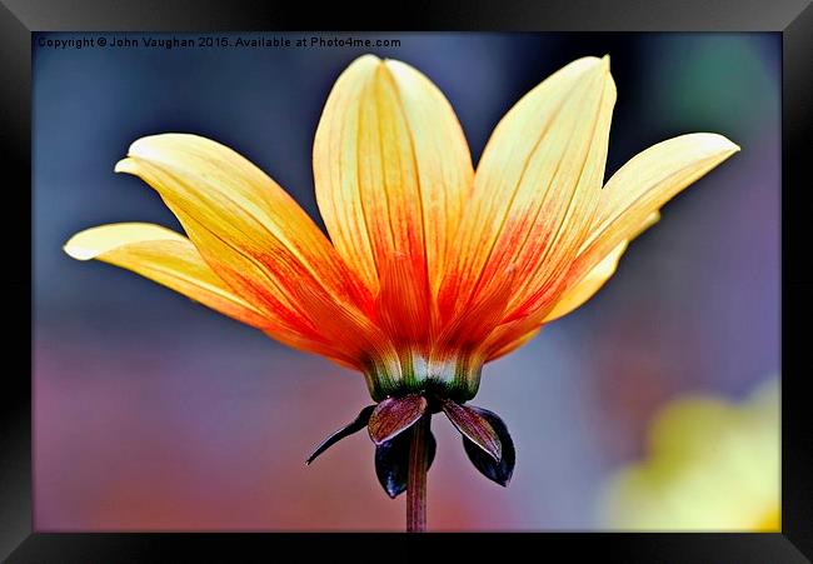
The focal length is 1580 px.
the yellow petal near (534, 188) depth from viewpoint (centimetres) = 19.6
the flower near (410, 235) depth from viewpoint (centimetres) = 19.6
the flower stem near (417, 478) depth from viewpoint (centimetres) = 19.3
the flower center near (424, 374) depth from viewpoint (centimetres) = 20.1
